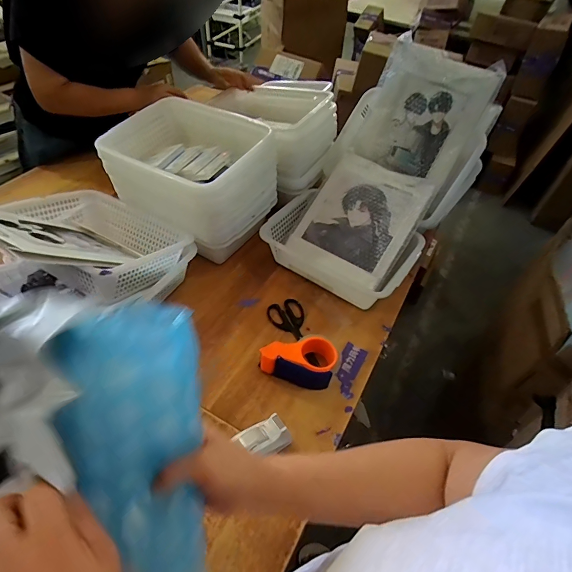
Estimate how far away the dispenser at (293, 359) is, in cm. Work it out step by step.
Endpoints: (259, 361), (337, 361)
True size: about 15.9 cm
Size in the image = 337 - 259 = 78 px
Focal length: about 380 px
Distance from the camera = focal length * true size / size in the image = 380 * 15.9 / 78 = 77.5 cm
